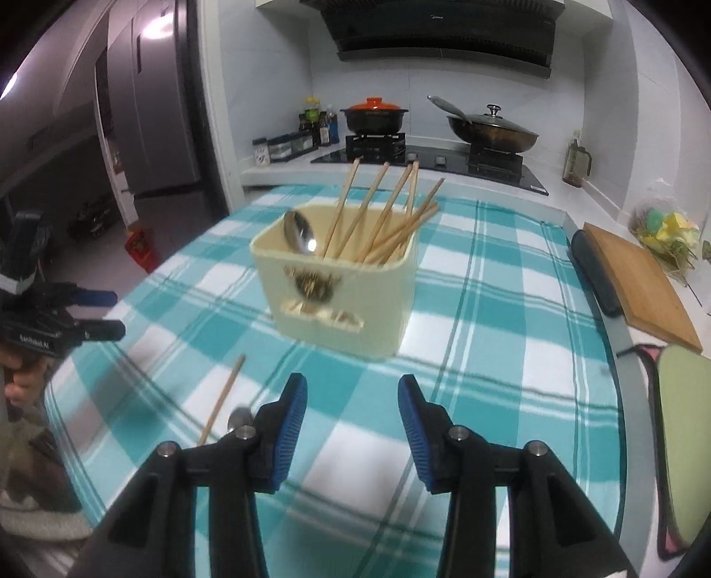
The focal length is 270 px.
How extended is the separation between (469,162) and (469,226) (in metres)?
0.377

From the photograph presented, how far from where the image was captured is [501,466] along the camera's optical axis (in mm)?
64

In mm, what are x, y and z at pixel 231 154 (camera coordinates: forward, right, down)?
(765, -410, -528)

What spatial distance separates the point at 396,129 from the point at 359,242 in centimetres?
74.9

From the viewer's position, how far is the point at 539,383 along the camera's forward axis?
249 millimetres

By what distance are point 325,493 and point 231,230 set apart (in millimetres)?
589

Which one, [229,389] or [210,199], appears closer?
[229,389]

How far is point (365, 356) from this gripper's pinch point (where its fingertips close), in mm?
168

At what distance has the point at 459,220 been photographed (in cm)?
54.7

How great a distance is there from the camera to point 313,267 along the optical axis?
234 millimetres

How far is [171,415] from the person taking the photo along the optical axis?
0.249m

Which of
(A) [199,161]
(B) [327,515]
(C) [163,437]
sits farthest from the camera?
(A) [199,161]

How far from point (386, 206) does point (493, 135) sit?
0.622 m

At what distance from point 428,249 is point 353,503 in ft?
1.330

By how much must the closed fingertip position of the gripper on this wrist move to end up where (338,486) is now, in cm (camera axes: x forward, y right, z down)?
(7.0, -1.1, 11.7)

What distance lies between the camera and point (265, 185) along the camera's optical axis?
842 millimetres

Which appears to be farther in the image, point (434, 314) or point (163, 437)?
point (434, 314)

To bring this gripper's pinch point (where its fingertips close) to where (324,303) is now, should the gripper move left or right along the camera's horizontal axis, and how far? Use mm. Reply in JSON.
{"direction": "left", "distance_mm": 26}

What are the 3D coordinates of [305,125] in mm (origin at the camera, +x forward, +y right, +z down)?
(1008, -201, -810)

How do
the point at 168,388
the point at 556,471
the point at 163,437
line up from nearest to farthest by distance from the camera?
the point at 556,471 → the point at 163,437 → the point at 168,388

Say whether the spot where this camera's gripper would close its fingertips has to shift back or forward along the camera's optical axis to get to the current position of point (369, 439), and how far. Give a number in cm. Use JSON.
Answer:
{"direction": "forward", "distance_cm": 10.2}

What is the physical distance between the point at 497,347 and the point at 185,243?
138.3 cm

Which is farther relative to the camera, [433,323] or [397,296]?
[433,323]

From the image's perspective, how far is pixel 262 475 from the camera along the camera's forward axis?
63 millimetres

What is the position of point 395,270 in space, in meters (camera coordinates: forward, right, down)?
(0.220, 0.037, -0.031)

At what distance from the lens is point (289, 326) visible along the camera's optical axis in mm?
311

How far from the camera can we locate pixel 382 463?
0.698 ft
